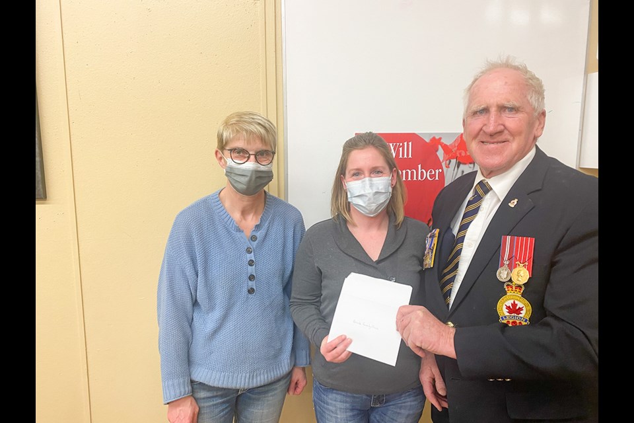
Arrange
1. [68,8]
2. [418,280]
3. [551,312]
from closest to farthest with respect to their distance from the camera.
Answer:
[551,312] < [418,280] < [68,8]

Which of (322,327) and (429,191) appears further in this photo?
(429,191)

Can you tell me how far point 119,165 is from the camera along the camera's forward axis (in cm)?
161

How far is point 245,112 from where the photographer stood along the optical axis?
132cm

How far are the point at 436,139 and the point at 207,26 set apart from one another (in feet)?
3.89

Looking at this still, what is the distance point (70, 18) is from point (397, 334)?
1920mm

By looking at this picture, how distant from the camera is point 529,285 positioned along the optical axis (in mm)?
956

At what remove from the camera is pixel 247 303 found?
1309 mm

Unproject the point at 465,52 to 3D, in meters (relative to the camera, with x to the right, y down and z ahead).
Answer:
(0.66, -0.71, 1.51)

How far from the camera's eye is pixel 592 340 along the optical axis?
2.94 ft

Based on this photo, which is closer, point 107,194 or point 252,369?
point 252,369

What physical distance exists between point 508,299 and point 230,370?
3.31ft

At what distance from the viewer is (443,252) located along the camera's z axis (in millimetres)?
1154

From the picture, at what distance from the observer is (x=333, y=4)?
153 centimetres

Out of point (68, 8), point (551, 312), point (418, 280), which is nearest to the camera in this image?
point (551, 312)

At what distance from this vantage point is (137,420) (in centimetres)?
174

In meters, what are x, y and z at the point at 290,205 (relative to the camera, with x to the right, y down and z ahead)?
(-0.11, -0.03, 1.48)

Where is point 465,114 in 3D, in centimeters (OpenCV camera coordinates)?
(47, -30, 106)

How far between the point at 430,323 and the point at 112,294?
1.51 metres

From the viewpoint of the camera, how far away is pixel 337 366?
1.24 meters

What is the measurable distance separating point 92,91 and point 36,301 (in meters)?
1.06

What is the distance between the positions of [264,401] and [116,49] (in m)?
1.68
